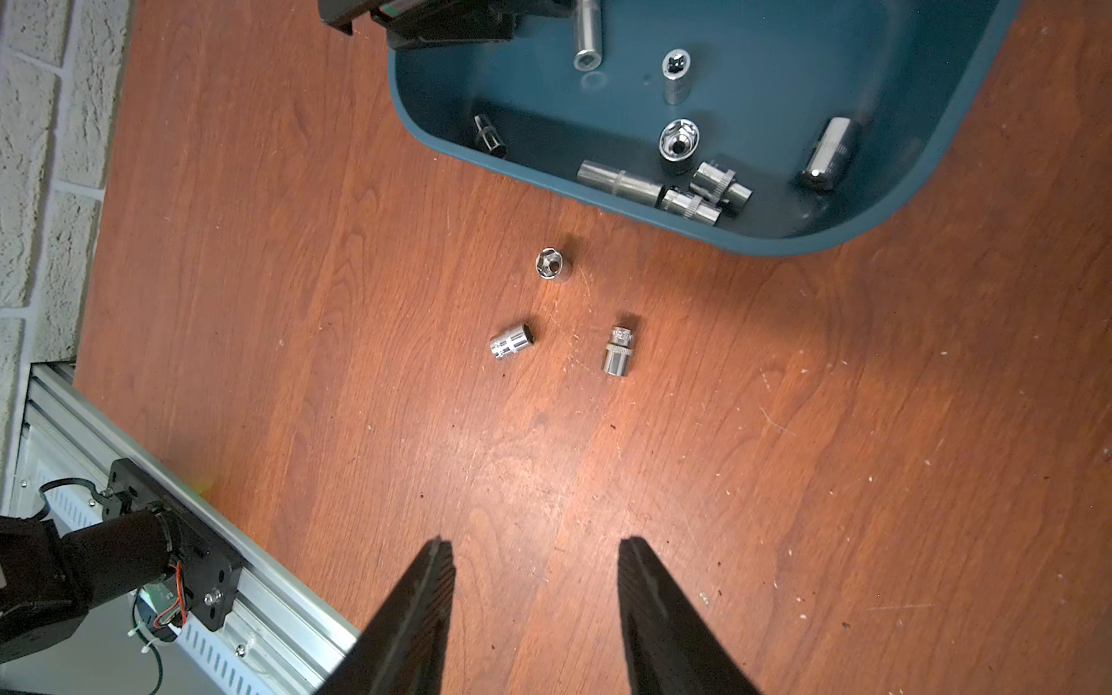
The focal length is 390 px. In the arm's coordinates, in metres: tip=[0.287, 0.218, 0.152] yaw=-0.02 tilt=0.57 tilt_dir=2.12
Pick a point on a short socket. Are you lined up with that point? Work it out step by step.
Short socket: at (507, 343)
Going straight down, the gripper lands at: (623, 438)
Error right in the picture ≈ -0.070 m
Error up in the picture ≈ 0.053 m
Picture right, in the arm's axes = (cos(yaw), sin(yaw)) = (cos(-0.02), sin(-0.02)) = (1.000, -0.020)
Picture up, in the arm's axes = (-sin(yaw), cos(yaw)) = (0.020, 1.000)
Move = error right × picture right + error up × picture up = -0.070 × (1.000, -0.020) + 0.053 × (0.020, 1.000) = (-0.069, 0.054) m
Target = tip + move = (0.287, 0.218) + (-0.069, 0.054) = (0.218, 0.272) m
Distance to move = √((-0.069)² + 0.054²) = 0.088 m
Lined up (within 0.02 m)? 0.088 ≥ 0.02, so no
